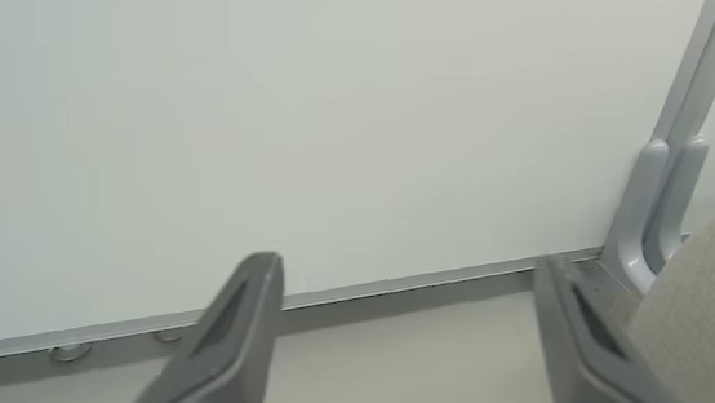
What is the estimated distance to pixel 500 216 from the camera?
0.72m

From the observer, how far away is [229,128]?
1.810ft

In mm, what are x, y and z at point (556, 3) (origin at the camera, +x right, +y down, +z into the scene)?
(191, -189, 596)

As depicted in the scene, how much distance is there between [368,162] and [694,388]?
1.143ft

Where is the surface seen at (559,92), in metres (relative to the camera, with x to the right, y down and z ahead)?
(0.214, -0.115, 0.656)

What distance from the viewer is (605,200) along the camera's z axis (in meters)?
0.77

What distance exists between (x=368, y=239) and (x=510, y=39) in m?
0.25

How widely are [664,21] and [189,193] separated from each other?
20.22 inches

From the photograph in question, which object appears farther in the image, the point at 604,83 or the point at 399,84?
the point at 604,83

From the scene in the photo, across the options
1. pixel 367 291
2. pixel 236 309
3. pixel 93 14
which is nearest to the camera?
pixel 236 309

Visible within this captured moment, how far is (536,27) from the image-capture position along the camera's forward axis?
1.976 ft

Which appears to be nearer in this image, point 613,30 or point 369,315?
point 613,30

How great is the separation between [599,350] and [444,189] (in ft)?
1.96

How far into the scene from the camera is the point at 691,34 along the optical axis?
2.213ft

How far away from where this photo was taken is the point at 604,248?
0.82m

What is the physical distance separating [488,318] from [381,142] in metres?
0.31

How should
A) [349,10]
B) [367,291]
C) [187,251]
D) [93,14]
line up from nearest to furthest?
[93,14] → [349,10] → [187,251] → [367,291]

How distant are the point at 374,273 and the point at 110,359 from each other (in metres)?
0.30

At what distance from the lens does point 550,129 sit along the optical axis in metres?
0.68

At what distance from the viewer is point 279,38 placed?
0.52 meters

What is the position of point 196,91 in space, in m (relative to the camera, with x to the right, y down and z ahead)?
(-0.130, -0.090, 0.525)

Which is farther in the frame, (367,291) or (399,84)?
(367,291)

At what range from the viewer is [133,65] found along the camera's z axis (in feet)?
1.63
